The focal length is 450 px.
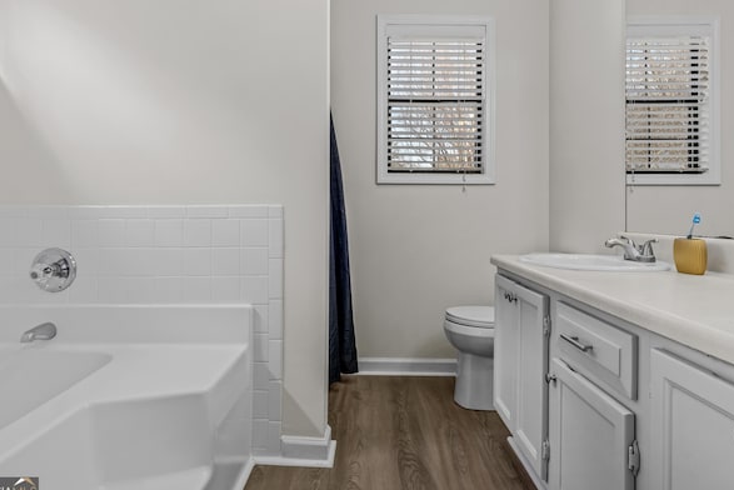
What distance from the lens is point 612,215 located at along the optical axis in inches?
83.8

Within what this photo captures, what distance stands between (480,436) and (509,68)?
2129mm

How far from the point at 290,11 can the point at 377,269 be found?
157 centimetres

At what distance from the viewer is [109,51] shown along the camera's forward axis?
1776 millimetres

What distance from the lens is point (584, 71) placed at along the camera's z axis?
236cm

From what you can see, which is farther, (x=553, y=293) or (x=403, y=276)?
(x=403, y=276)

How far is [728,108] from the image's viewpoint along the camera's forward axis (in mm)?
1443

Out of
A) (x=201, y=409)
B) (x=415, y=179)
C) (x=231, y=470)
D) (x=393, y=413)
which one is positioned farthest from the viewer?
(x=415, y=179)

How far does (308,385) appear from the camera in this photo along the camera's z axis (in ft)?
5.96

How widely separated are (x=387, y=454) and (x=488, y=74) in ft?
7.28

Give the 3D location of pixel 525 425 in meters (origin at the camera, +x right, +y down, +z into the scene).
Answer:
(0.56, 0.64, 1.63)

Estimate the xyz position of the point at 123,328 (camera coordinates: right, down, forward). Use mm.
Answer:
(-955, 325, 1757)

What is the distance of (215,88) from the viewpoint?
179 cm

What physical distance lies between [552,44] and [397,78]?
96 cm

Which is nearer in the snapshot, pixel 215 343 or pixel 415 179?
pixel 215 343

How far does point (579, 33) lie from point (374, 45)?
1.15 m

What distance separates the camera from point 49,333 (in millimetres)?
1734

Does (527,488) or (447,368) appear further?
(447,368)

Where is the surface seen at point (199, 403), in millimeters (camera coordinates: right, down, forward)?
(-468, 441, 1261)

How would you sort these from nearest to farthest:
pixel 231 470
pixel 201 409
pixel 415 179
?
pixel 201 409 → pixel 231 470 → pixel 415 179

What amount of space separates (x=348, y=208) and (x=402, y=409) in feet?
3.98

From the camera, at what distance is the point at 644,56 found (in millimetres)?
1843

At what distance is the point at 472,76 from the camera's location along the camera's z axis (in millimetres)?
2814
